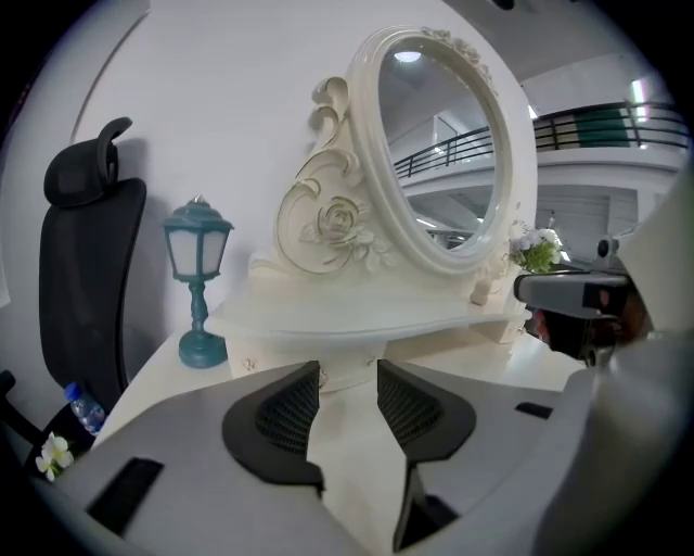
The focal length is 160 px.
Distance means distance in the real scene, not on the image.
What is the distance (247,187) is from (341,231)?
0.676 feet

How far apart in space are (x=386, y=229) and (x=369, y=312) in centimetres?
14.7

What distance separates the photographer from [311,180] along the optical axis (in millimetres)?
206

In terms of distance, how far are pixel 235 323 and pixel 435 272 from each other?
342 mm

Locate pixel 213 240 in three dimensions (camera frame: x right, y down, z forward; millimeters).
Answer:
(-134, -37, 135)

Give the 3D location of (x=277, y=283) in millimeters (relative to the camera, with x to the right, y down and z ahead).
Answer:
(-99, 9, 222)

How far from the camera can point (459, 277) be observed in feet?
1.126

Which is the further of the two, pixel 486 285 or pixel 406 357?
pixel 486 285

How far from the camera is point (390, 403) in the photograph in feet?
0.275

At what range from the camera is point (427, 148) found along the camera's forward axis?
3469mm

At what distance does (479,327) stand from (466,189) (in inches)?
136.86

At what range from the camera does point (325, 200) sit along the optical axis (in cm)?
21.9

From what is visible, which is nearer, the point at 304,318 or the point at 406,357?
the point at 304,318

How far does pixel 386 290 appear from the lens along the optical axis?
0.963 feet

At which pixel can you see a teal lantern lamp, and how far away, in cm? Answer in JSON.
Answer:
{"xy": [197, 283], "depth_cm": 14.2}

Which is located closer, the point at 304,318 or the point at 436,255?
the point at 304,318

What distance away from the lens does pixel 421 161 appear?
3.656 m

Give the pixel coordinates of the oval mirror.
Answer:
(445, 142)

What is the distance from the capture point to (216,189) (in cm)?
24.4
